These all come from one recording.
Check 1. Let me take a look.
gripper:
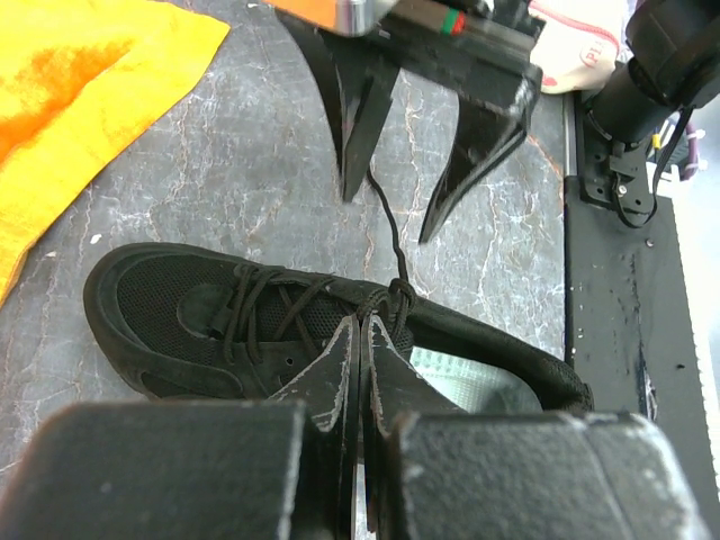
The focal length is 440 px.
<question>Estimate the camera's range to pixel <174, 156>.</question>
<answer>About 33.4cm.</answer>
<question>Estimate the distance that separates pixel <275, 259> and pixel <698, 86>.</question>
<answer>34.7cm</answer>
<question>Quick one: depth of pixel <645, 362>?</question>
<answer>I'd estimate 34.8cm.</answer>
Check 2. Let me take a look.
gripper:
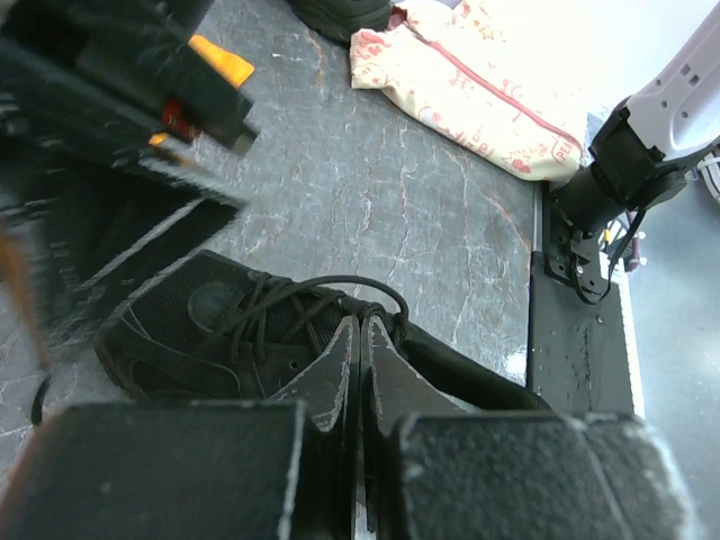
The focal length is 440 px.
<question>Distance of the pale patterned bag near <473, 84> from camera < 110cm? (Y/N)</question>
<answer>Y</answer>
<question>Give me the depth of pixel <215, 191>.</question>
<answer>The camera is 12.2cm from pixel <215, 191>.</answer>
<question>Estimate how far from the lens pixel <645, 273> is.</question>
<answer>Around 52.0cm.</answer>
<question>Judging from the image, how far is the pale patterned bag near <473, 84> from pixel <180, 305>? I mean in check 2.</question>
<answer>Best guess: 42.6cm.</answer>
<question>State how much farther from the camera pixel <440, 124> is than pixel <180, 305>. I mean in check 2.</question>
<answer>25.5cm farther.</answer>
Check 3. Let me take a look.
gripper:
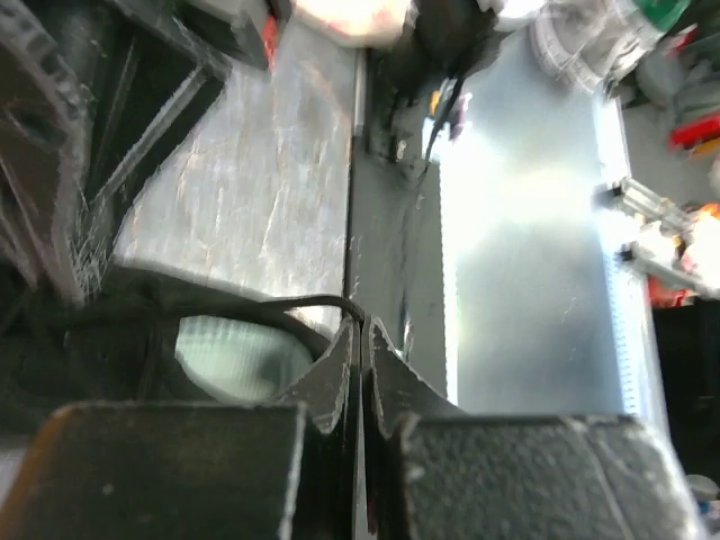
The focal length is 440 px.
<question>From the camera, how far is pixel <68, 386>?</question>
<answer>The camera is 18.4cm from pixel <68, 386>.</answer>
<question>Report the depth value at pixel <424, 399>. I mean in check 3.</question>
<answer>Roughly 8.2cm.</answer>
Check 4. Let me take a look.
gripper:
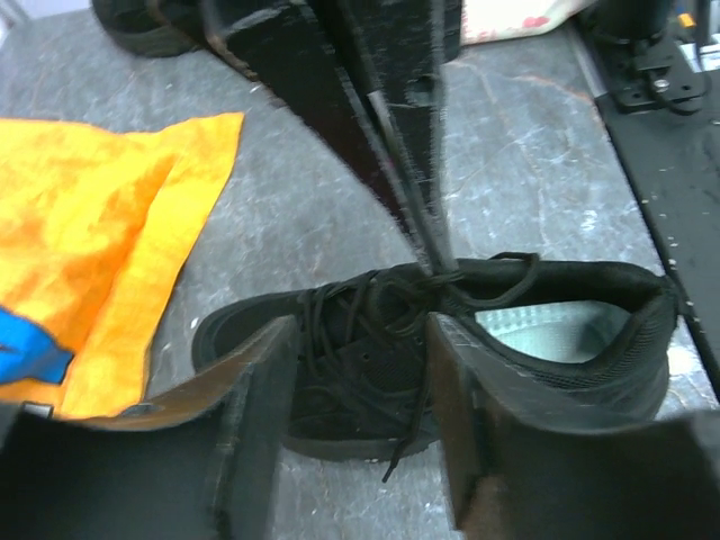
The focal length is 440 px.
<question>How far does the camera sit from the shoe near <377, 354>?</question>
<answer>The camera is 22.3cm from the shoe near <377, 354>.</answer>
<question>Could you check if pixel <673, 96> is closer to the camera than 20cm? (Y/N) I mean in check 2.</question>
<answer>N</answer>
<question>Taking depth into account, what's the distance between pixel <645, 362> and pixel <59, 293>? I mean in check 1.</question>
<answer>42.8cm or so.</answer>
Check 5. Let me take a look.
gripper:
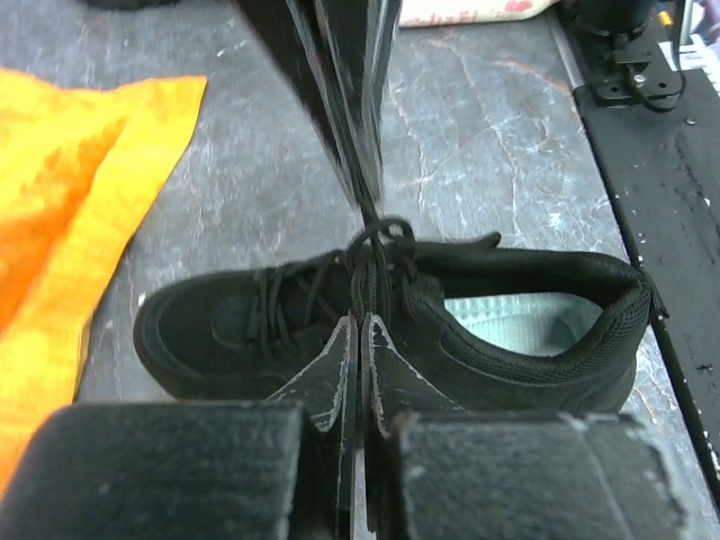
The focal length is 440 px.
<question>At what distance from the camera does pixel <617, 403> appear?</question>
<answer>It's roughly 22.0cm from the lens.</answer>
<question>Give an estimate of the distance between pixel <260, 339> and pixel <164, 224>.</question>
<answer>About 18.1cm, straight-line.</answer>
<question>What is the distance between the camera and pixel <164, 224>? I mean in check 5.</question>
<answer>Somewhere near 34.9cm.</answer>
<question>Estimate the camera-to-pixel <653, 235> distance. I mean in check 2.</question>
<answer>Roughly 56.7cm from the viewpoint.</answer>
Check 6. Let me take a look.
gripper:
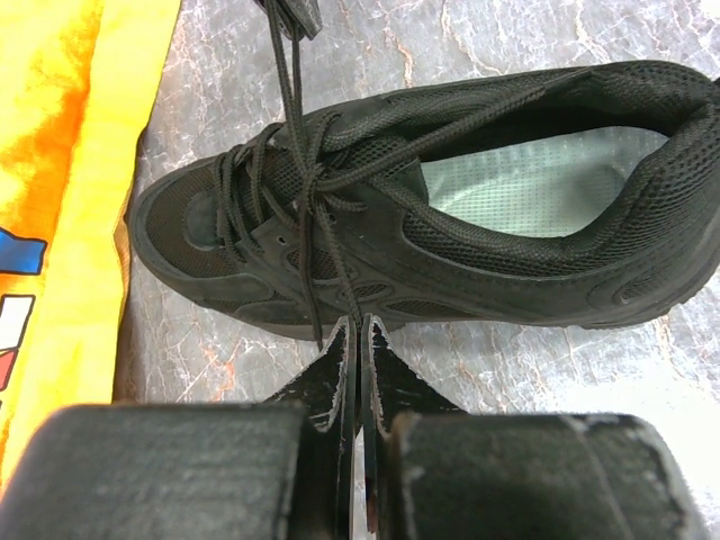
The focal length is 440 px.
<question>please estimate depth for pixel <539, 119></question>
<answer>Estimated at 16.1cm.</answer>
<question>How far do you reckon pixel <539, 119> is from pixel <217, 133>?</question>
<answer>~22.3cm</answer>
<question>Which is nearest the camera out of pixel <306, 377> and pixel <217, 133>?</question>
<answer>I'd say pixel <306, 377>.</answer>
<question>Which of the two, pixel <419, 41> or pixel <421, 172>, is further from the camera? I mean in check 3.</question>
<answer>Looks like pixel <421, 172>.</answer>
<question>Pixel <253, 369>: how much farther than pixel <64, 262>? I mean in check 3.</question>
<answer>Around 15.6cm deeper.</answer>
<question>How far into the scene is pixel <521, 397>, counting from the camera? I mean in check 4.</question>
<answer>I'd estimate 8.3cm.</answer>
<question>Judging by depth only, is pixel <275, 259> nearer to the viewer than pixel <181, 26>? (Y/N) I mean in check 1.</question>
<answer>Y</answer>
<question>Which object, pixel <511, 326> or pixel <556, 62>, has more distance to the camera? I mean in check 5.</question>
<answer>Pixel <556, 62> is further.</answer>
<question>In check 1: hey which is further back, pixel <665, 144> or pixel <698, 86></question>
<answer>pixel <665, 144></answer>
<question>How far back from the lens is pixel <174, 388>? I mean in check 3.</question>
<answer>That's 19.7cm.</answer>
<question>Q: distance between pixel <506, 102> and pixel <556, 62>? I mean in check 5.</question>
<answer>I get 7.1cm.</answer>
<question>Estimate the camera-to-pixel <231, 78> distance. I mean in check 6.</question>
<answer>It's about 30.5cm away.</answer>
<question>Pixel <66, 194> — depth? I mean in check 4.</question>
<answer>Approximately 34.2cm.</answer>
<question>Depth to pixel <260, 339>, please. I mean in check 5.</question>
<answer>Estimated at 22.2cm.</answer>
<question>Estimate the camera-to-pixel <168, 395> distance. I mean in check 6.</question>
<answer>29.4cm.</answer>
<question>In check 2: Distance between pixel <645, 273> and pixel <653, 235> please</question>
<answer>Approximately 8.0cm.</answer>
